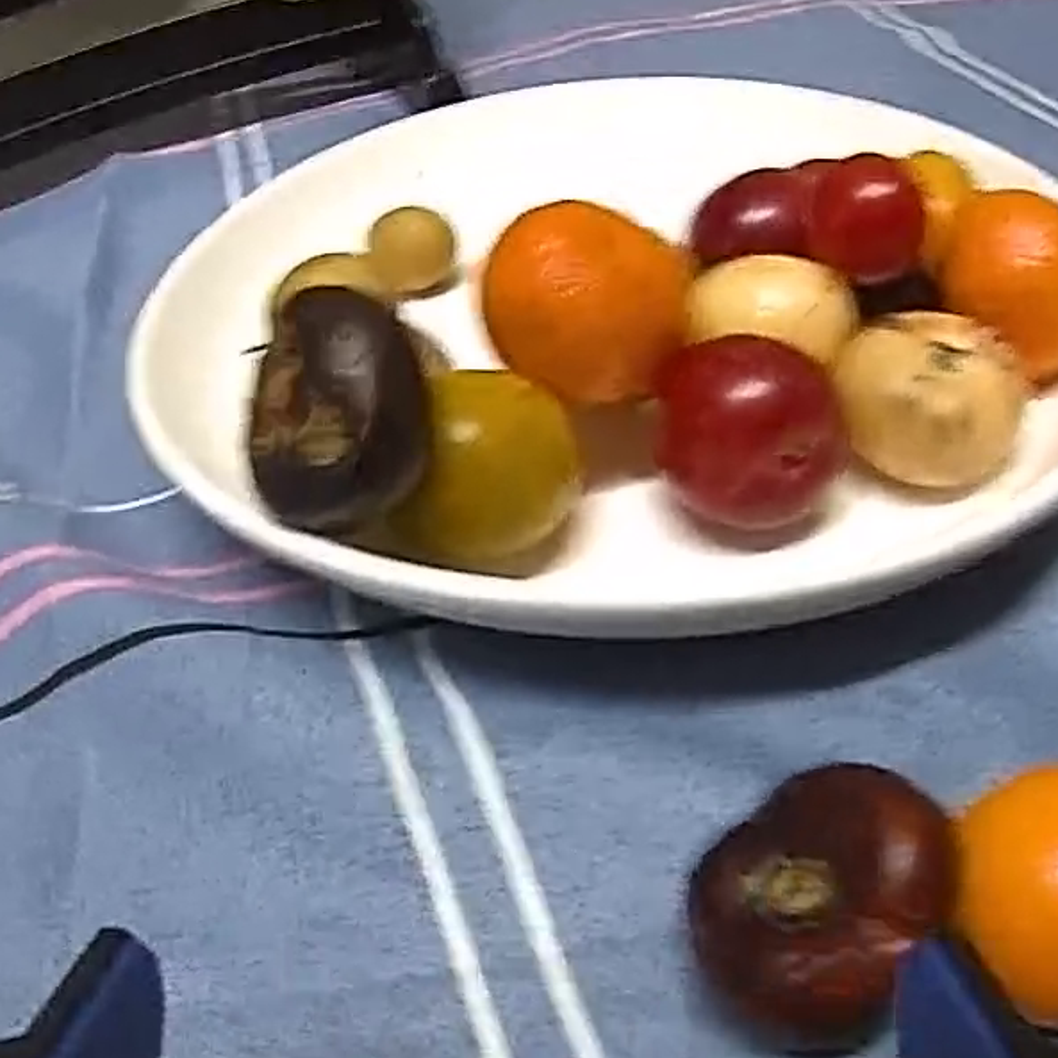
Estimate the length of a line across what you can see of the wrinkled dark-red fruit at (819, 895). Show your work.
Actual span ≈ 4.0 cm
Endpoints: (742, 1016), (897, 774)
Span in pixels = √((897 − 742)² + (1016 − 774)²) = 287 px
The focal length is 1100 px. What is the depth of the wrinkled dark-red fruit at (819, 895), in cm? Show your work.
Distance from the camera = focal length × actual span / span in pixels = 1100 × 4.0 / 287 = 15.3 cm
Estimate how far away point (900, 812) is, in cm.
14.4
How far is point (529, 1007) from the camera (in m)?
0.164
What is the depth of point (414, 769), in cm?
19.1
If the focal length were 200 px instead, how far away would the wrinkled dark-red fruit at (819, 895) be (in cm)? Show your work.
Distance from the camera = focal length × actual span / span in pixels = 200 × 4.0 / 287 = 2.8 cm
